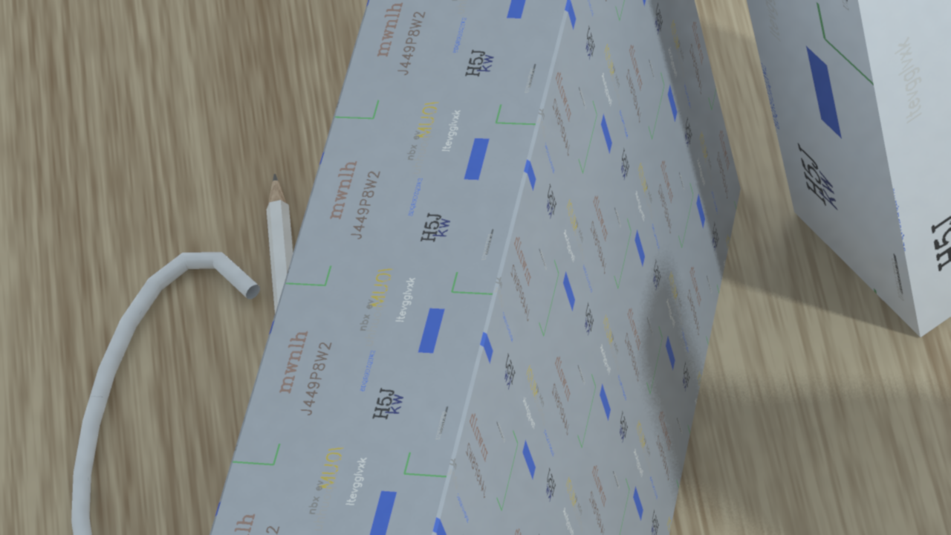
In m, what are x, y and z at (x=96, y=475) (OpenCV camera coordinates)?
(-0.127, 0.070, 1.101)

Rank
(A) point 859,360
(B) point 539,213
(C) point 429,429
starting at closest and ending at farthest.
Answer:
(C) point 429,429, (B) point 539,213, (A) point 859,360

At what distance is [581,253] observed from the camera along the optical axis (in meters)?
0.921

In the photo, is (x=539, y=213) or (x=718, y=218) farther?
(x=718, y=218)

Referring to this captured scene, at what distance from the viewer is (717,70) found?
3.765 feet

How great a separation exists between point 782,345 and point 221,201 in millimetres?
215

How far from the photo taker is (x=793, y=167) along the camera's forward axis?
1075 mm

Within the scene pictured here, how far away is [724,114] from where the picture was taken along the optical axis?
1.135m

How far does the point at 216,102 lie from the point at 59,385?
0.418ft

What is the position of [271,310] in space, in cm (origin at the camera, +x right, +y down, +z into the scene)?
(-7.0, 1.5, 112.7)

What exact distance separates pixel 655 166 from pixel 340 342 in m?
0.185

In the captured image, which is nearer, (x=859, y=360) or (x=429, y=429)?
(x=429, y=429)

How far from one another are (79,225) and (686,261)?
0.243m

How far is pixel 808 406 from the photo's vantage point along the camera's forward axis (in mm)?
1057

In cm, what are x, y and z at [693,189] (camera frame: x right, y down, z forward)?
(6.9, -2.5, 104.8)

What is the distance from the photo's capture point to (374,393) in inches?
32.80

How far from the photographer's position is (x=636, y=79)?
971 millimetres

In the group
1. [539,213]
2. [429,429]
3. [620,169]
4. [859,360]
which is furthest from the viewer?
[859,360]

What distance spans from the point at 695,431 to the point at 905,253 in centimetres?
9.2

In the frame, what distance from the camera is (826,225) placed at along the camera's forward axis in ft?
3.544

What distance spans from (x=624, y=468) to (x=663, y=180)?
9.3 centimetres

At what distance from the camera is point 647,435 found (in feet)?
3.297

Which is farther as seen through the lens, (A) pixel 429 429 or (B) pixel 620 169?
(B) pixel 620 169
